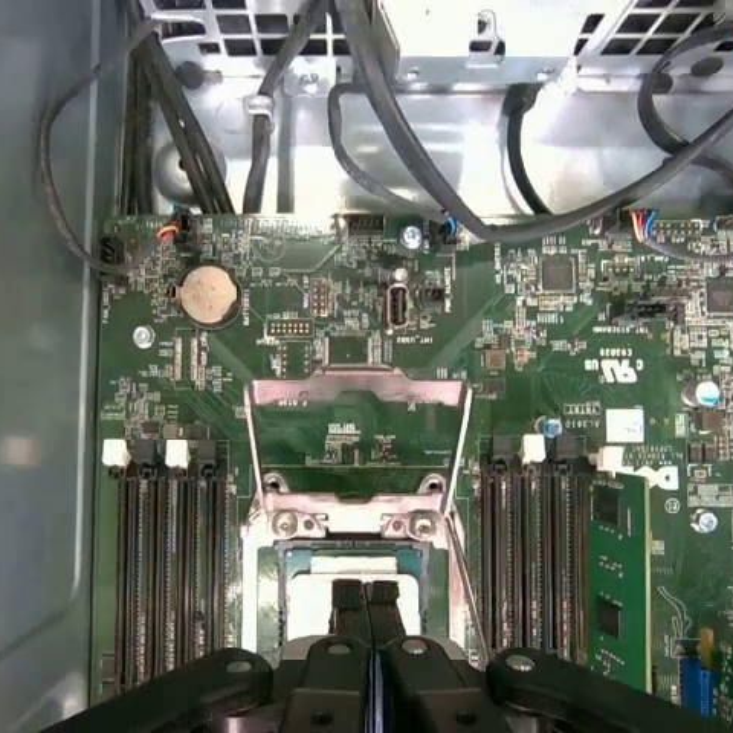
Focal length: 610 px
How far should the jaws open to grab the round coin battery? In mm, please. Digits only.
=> 20
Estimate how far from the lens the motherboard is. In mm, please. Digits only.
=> 212
